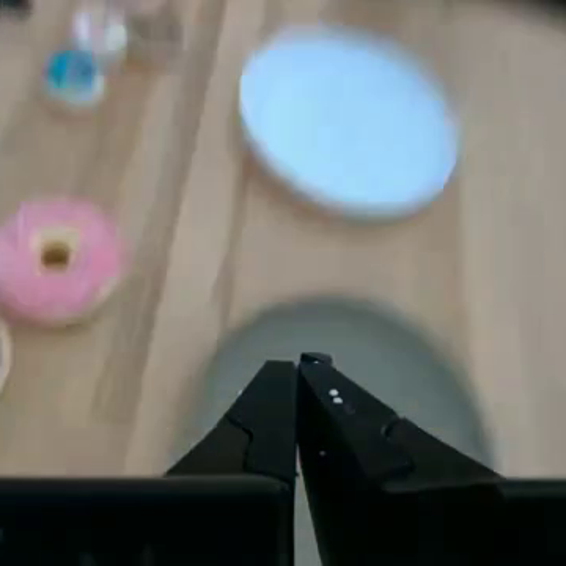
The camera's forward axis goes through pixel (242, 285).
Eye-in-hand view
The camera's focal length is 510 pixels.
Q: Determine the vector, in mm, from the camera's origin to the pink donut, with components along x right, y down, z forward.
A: -117, -17, 316
